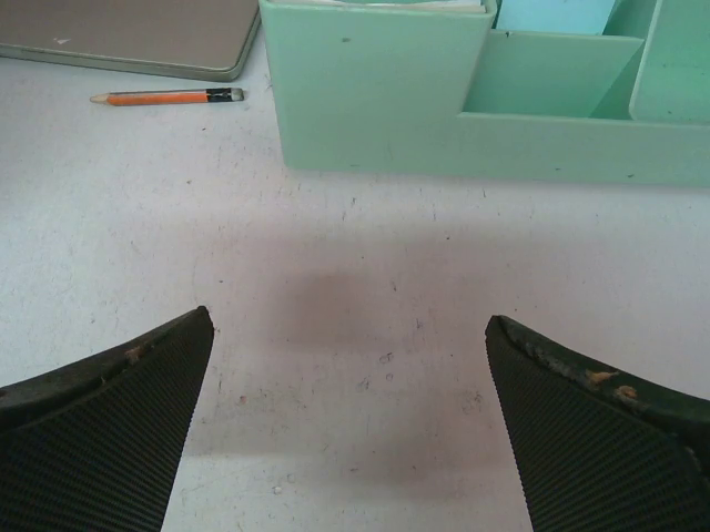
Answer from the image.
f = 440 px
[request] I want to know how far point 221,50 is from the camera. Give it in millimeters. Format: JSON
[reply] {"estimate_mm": 262}
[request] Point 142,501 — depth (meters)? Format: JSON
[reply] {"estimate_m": 0.103}
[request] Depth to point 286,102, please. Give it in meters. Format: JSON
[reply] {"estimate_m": 0.188}
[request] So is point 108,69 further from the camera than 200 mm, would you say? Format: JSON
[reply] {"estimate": true}
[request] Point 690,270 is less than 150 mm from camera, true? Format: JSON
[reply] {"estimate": false}
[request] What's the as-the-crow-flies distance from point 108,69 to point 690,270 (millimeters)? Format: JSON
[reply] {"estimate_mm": 341}
